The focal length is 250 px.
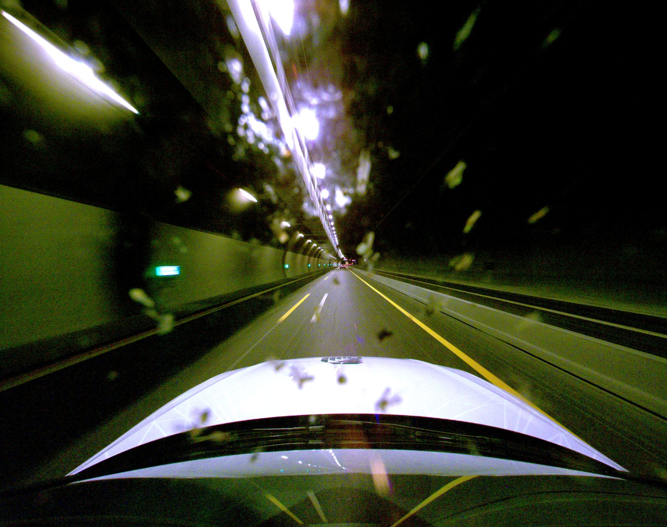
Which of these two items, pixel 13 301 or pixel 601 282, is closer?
pixel 13 301

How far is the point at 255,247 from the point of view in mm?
17920

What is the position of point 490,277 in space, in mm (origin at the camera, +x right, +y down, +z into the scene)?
(10523, 1075, 17272)

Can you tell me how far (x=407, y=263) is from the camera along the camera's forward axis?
130 ft

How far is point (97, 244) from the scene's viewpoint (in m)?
6.52

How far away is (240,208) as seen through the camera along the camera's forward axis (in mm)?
13173

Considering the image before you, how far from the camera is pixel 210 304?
32.6 feet

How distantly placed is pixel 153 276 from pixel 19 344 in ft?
12.7

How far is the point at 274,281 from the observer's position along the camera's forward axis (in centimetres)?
2271

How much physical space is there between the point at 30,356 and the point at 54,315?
1511 mm

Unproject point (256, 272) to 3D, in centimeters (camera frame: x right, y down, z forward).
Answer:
(-612, 78, 1868)

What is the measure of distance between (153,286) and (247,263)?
868 cm

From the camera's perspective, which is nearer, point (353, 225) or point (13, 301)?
point (13, 301)

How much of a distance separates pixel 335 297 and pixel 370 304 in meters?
2.57

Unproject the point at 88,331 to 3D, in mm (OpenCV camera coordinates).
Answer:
(-5916, 1616, 5905)

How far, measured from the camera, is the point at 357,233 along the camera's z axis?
5338 cm

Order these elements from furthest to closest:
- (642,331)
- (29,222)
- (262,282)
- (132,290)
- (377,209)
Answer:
(377,209), (262,282), (132,290), (642,331), (29,222)

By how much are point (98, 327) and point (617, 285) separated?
1681cm

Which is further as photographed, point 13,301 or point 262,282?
point 262,282

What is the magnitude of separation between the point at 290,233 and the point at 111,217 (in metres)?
18.5

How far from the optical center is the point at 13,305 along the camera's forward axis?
4.81m

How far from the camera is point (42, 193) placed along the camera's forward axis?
5114 millimetres

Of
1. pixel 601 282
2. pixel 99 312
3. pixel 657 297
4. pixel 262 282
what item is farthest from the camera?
pixel 262 282
